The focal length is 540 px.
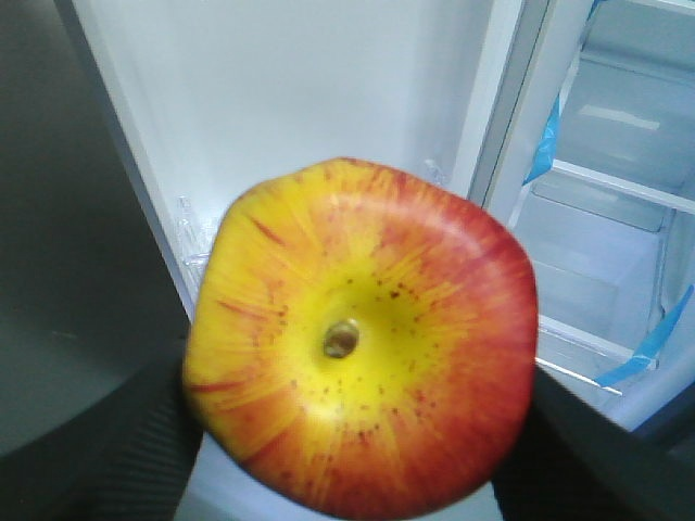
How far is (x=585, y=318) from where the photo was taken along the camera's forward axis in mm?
1154

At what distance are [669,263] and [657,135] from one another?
228 mm

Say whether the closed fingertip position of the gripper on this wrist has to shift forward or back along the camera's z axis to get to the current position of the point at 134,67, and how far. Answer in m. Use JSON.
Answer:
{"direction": "forward", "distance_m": 0.262}

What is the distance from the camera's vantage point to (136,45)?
0.374 metres

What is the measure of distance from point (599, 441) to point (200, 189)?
0.467 meters

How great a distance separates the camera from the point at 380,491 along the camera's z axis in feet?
0.282

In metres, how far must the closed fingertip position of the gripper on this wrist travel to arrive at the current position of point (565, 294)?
1.171

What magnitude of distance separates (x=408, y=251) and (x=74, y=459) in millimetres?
58

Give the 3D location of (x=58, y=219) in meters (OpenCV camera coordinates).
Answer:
(-0.800, -0.071, 1.496)

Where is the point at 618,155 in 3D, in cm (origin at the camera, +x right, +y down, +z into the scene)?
(49.7, -16.7, 101.0)

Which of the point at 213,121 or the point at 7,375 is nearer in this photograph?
the point at 213,121

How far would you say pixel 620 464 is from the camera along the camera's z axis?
2.90 inches

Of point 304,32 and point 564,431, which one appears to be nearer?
point 564,431

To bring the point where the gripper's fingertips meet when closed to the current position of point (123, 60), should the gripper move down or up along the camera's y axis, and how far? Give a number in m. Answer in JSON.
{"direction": "up", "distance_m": 0.157}

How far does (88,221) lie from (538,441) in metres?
1.600

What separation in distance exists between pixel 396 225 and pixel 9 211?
1.709m

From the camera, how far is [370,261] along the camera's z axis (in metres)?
0.093

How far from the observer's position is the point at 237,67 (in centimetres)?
41.6

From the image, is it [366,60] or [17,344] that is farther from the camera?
[17,344]

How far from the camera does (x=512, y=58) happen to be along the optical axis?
0.490 metres

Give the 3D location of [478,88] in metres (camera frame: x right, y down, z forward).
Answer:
(0.104, -0.127, 0.438)

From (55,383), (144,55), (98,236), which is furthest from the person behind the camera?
(98,236)

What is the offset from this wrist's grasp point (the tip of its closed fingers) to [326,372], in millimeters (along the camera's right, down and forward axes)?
(-4, -8, -29)

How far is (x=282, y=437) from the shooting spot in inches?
3.49

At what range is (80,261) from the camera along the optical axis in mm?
1408

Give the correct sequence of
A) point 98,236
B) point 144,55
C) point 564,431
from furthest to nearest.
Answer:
1. point 98,236
2. point 144,55
3. point 564,431
